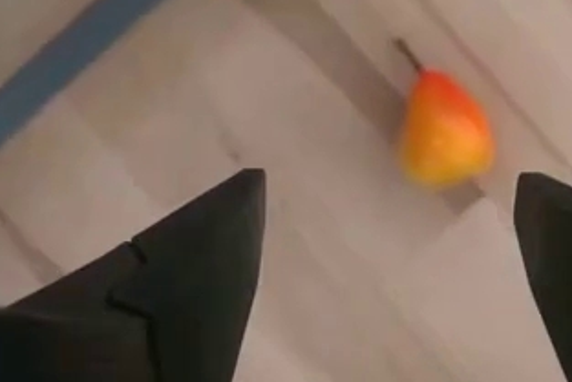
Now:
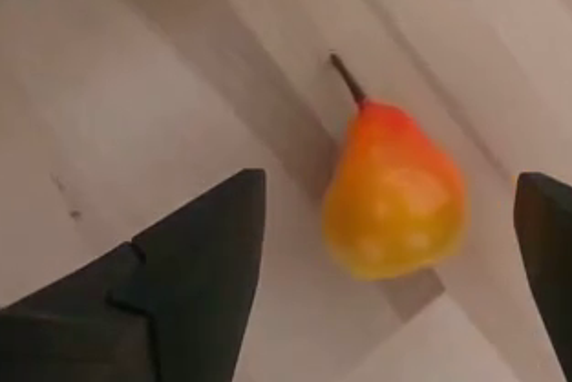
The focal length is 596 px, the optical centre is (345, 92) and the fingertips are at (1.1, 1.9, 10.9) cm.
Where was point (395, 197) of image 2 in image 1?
[445, 133]
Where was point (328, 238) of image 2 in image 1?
[401, 162]
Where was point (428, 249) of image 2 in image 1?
[470, 168]
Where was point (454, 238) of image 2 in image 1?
[487, 160]
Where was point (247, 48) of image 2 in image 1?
[338, 38]
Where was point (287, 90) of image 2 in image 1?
[367, 64]
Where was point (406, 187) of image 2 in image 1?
[452, 127]
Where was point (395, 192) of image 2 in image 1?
[445, 131]
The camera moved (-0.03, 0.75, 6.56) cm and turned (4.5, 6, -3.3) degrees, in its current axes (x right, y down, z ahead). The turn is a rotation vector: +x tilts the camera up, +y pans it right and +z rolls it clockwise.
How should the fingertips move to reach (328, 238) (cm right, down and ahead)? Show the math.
Match in image 1: (401, 162)
Lens distortion: small
Corrected for the turn = (401, 162) rotated by (-4.5, -6, 3.3) degrees = (333, 211)
Disparity in y = 211 - 238 = -27 px
Pixels from centre = 211 - 92 = 119 px
Depth = (focal length * move down - pixels from centre * move ahead) / disparity = (596 * 0.75 - 119 * 6.56) / (-27) = (447 - 780.64) / (-27) = -333.64 / (-27) = 12.4 cm
Right of the camera = (x - centre x) * depth / focal length = (328 - 345) * 12.4 / 596 = -0.4 cm
Down from the camera = (y - centre y) * depth / focal length = (238 - 92) * 12.4 / 596 = 3.0 cm
Offset = (right, down, depth) - fingertips = (-0.4, 3.0, 12.4) - (1.1, 1.9, 10.9) = (-1.5, 1.1, 1.5) cm
Between the fingers? maybe
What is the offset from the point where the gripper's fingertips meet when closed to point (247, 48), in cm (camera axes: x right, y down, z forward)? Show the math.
Match in image 1: (338, 38)
Lens distortion: small
Corrected for the turn = (338, 38) rotated by (-4.5, -6, 3.3) degrees = (277, 83)
Disparity in y = 83 - 48 = 35 px
Pixels from centre = 83 - 92 = -9 px
Depth = (focal length * move down - pixels from centre * move ahead) / disparity = (596 * 0.75 - (-9) * 6.56) / 35 = (447 - (-59.04)) / 35 = 506.04 / 35 = 14.5 cm
Right of the camera = (x - centre x) * depth / focal length = (247 - 345) * 14.5 / 596 = -2.4 cm
Down from the camera = (y - centre y) * depth / focal length = (48 - 92) * 14.5 / 596 = -1.1 cm
Offset = (right, down, depth) - fingertips = (-2.4, -1.1, 14.5) - (1.1, 1.9, 10.9) = (-3.5, -3.0, 3.6) cm
Between the fingers? no
